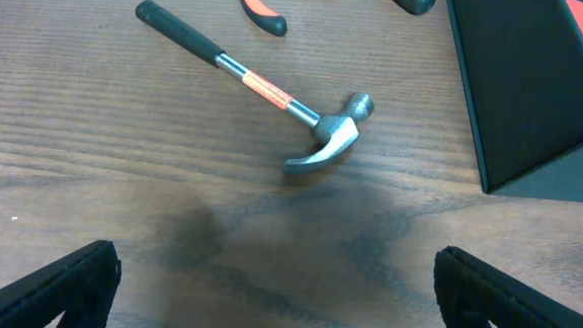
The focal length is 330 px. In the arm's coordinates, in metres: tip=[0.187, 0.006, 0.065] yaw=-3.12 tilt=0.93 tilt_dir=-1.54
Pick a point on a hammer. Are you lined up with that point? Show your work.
Hammer: at (333, 129)
Where the gripper would land if it went straight down: (278, 284)
Offset right in the image ≈ 0.030 m
Offset up in the image ≈ 0.078 m
Image right, in the arm's axes = (cos(yaw), sin(yaw)) = (cos(-3.12), sin(-3.12)) = (-1.000, -0.022)
Image up, in the arm's axes = (-sin(yaw), cos(yaw)) = (0.022, -1.000)
Move = offset right × image right + offset up × image up = 0.030 × (-1.000, -0.022) + 0.078 × (0.022, -1.000) = (-0.028, -0.079) m
Goal = tip + move = (0.187, 0.006) + (-0.028, -0.079) = (0.159, -0.073) m
Distance to move = √((-0.028)² + (-0.079)²) = 0.084 m
Lined up (within 0.02 m)? 0.084 ≥ 0.02, so no
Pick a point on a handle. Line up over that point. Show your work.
Handle: at (153, 14)
Where the gripper would land if it went straight down: (278, 284)
Offset right in the image ≈ -0.091 m
Offset up in the image ≈ 0.176 m
Image right, in the arm's axes = (cos(yaw), sin(yaw)) = (cos(-3.12), sin(-3.12)) = (-1.000, -0.022)
Image up, in the arm's axes = (-sin(yaw), cos(yaw)) = (0.022, -1.000)
Move = offset right × image right + offset up × image up = -0.091 × (-1.000, -0.022) + 0.176 × (0.022, -1.000) = (0.095, -0.174) m
Goal = tip + move = (0.187, 0.006) + (0.095, -0.174) = (0.282, -0.168) m
Distance to move = √(0.095² + (-0.174)²) = 0.198 m
Already lined up (within 0.02 m)? 0.198 ≥ 0.02, so no
